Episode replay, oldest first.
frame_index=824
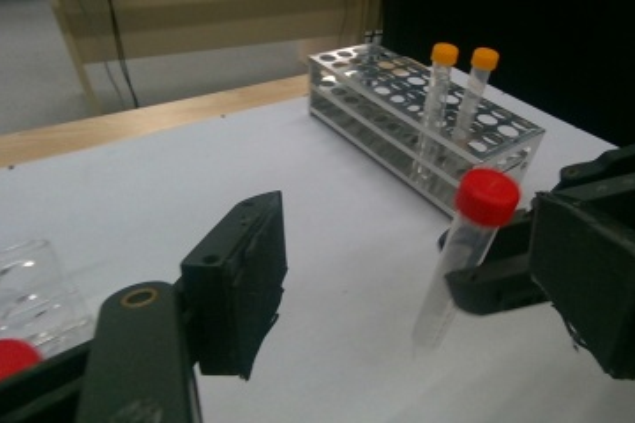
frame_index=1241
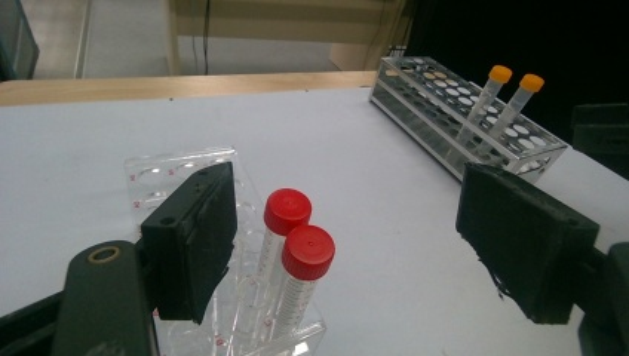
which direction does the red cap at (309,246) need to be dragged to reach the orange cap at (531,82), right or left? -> right
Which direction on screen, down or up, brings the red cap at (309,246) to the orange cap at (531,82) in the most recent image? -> up
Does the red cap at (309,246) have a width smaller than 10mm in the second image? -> No.
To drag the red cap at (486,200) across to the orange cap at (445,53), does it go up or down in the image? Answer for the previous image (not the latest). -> up
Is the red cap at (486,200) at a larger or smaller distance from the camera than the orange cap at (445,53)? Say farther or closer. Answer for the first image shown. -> closer
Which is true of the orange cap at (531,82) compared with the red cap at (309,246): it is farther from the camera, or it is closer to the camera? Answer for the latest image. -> farther
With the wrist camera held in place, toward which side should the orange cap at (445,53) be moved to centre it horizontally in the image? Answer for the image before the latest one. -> left
